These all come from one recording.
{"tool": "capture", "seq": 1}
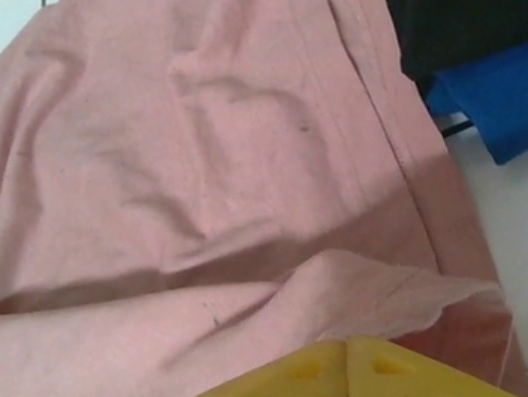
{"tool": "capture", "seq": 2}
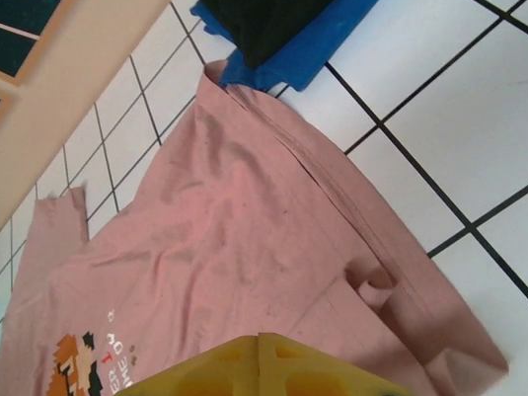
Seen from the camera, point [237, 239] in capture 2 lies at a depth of 34 centimeters.
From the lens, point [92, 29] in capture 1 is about 38 centimeters away.
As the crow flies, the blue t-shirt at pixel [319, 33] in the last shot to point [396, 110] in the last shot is 10 centimeters.
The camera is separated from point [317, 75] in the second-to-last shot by 28 centimeters.
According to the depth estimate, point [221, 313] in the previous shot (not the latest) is 25 centimeters from the camera.
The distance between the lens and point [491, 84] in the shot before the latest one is 21 centimeters.
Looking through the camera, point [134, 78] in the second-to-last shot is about 35 centimeters away.
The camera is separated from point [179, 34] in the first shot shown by 34 centimeters.
